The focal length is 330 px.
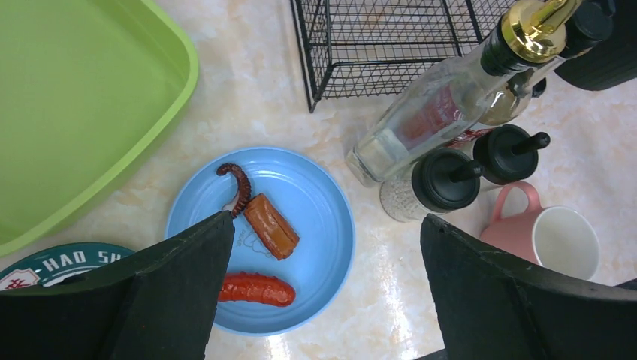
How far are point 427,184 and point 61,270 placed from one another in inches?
14.36

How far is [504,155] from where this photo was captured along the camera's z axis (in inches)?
12.93

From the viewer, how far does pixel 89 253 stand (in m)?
0.32

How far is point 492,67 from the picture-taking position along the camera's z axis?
18.8 cm

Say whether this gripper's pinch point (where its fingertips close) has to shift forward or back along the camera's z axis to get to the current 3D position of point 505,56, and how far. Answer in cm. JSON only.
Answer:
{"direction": "forward", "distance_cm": 2.6}

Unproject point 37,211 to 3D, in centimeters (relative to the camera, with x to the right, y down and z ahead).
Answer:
(-29.2, 3.3, 32.8)

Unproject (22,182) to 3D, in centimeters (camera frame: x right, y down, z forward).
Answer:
(-31.1, 0.3, 33.1)

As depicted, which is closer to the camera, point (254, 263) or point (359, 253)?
point (254, 263)

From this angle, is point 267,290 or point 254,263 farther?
point 254,263

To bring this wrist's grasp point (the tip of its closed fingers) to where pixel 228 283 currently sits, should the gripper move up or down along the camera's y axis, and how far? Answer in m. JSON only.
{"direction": "down", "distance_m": 0.085}

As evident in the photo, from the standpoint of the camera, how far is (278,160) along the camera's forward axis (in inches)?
14.84

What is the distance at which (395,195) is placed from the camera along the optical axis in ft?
1.19

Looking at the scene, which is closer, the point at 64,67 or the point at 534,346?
the point at 534,346

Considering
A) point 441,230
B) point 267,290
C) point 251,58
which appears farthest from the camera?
point 251,58

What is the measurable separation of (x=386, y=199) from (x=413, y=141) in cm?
13.2

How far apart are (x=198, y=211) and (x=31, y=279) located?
162mm

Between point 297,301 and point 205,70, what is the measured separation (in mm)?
298

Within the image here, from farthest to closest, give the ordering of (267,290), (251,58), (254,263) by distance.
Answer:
1. (251,58)
2. (254,263)
3. (267,290)

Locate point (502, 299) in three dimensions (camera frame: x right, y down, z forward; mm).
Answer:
(45, 30, 80)

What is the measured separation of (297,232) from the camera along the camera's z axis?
37.4cm

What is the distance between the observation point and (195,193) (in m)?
0.35

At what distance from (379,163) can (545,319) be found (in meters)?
0.28

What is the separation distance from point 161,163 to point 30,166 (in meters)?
0.13

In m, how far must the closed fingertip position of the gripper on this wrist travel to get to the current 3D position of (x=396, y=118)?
0.15

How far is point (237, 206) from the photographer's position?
349mm

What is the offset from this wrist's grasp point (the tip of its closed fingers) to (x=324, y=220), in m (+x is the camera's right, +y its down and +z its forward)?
(0.001, 0.029, 0.233)

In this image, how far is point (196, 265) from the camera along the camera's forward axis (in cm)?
10.7
